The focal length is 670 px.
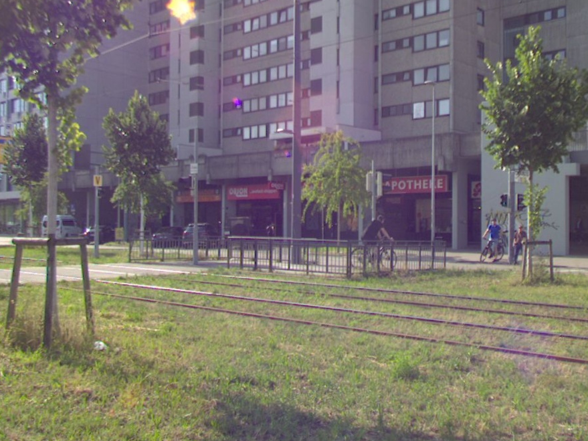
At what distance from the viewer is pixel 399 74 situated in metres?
56.0

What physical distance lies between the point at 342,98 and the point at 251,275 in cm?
4055

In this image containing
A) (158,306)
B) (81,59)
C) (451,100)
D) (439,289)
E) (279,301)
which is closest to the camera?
(81,59)

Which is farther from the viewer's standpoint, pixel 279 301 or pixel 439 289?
pixel 439 289

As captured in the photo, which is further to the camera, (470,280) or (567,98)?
(470,280)

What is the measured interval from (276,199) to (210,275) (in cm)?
3161

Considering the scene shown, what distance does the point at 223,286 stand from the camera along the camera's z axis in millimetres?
15605

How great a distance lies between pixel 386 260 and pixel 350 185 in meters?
17.7

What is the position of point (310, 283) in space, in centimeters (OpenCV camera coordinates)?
(42, 152, 1678)

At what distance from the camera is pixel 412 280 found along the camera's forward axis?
17353 millimetres

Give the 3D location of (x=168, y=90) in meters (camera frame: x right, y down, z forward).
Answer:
(-13.93, -14.20, 75.58)

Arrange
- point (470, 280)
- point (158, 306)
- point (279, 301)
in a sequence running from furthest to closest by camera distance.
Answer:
1. point (470, 280)
2. point (279, 301)
3. point (158, 306)

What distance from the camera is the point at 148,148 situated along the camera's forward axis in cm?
2755

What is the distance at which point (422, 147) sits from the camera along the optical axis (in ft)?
128

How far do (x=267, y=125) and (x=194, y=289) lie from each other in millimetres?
53263

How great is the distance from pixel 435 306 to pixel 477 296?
190 cm

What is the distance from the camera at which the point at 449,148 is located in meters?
37.8

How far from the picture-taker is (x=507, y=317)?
34.8ft

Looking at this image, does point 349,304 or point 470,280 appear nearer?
point 349,304

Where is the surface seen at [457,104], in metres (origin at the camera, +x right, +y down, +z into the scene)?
(13.19, -9.16, 52.91)

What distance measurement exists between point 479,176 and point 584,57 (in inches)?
666

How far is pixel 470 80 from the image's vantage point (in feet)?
179

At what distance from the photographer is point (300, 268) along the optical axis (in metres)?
21.6
